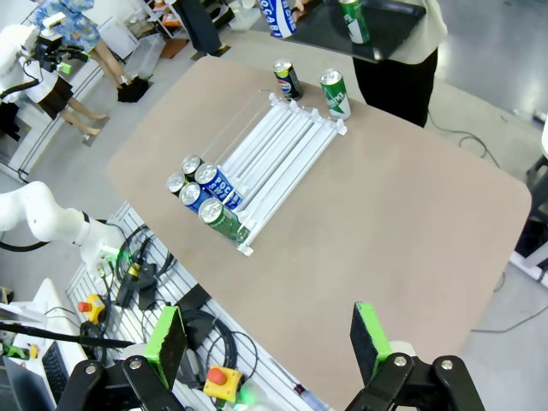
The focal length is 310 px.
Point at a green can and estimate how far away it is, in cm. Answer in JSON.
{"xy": [216, 214], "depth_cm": 58.2}
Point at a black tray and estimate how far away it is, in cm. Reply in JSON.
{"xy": [392, 20], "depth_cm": 58.8}
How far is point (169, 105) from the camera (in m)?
1.038
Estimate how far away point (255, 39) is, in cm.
253.0
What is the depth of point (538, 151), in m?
1.306
